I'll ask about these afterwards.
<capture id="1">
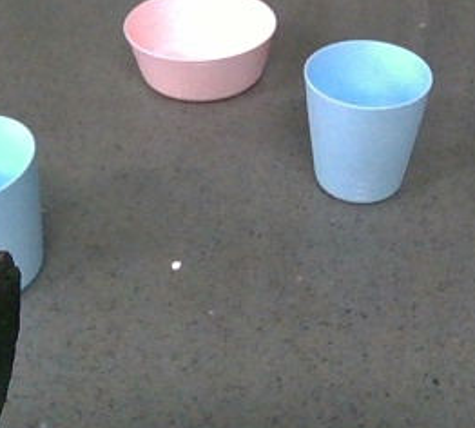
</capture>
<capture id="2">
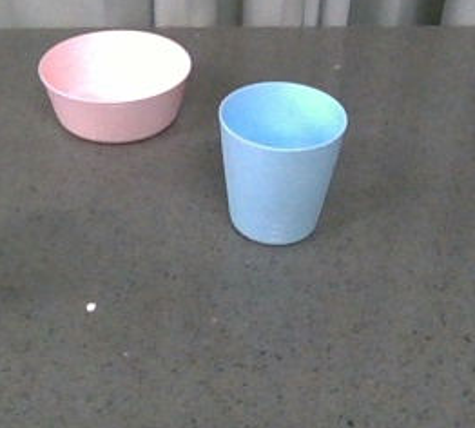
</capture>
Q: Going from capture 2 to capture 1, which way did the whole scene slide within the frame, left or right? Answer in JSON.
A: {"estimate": "right"}
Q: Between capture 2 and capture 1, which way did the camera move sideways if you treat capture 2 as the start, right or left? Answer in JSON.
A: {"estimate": "left"}
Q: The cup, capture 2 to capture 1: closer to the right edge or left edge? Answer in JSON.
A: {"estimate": "right edge"}
